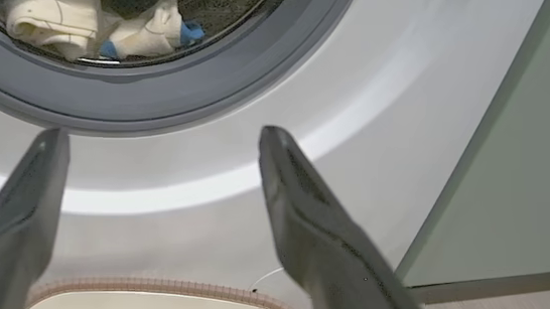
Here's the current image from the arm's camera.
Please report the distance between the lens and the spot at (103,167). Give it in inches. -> 16.1 inches
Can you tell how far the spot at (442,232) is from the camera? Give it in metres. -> 0.569 metres
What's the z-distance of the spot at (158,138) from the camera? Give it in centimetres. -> 40.4 centimetres
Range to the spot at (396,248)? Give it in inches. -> 22.5 inches
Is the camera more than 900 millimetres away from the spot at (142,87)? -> no
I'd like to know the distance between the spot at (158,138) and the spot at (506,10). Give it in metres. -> 0.276 metres
